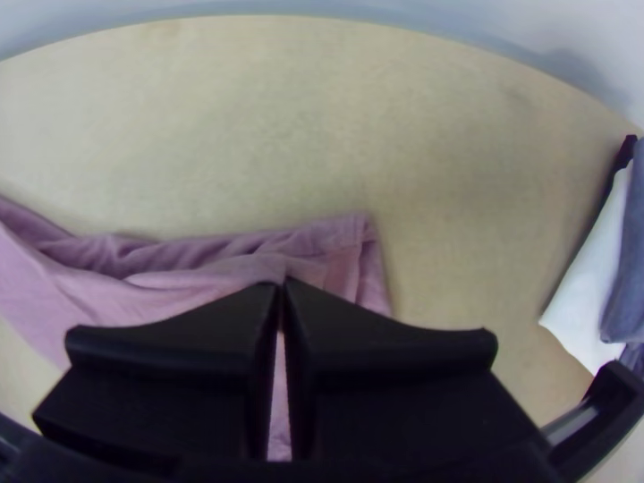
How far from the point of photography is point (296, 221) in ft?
0.62

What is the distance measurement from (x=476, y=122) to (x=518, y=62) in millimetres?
94

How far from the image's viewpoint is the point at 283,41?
7.42 inches

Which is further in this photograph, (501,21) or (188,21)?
(501,21)

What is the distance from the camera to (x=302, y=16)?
190 mm

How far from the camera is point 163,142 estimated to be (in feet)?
0.61

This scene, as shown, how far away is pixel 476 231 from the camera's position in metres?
0.19

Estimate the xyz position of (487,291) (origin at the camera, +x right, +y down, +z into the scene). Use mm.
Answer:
(118, 38, 195)

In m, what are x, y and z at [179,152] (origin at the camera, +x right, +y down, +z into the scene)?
(-0.096, -0.059, 0.185)

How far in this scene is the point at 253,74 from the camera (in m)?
0.19

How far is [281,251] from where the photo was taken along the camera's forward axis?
171mm

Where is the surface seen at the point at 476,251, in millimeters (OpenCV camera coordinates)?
(107, 10, 194)

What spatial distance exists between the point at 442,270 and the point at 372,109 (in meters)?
0.12

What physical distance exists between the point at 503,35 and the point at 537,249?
218mm

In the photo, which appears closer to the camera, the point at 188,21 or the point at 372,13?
the point at 188,21

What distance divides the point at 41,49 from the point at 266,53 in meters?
0.27

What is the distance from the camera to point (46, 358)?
0.17 m

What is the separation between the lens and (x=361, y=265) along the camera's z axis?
178mm

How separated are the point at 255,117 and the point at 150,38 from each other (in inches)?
5.01

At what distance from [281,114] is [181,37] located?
11.4cm

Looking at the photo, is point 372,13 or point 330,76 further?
point 372,13
